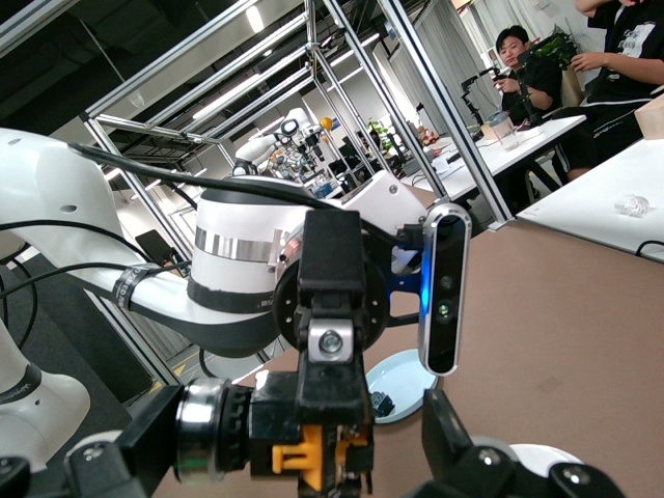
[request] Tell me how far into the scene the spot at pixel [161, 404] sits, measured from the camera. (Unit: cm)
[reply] around 13.2 centimetres
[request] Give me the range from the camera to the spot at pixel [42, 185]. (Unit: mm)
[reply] around 378 millimetres
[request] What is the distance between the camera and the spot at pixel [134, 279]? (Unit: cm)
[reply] around 36.0 centimetres
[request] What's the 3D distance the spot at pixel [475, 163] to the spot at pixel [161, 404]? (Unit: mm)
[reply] around 1185 millimetres
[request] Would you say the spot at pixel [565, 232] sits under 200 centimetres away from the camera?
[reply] yes
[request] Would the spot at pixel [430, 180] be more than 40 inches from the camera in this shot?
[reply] yes
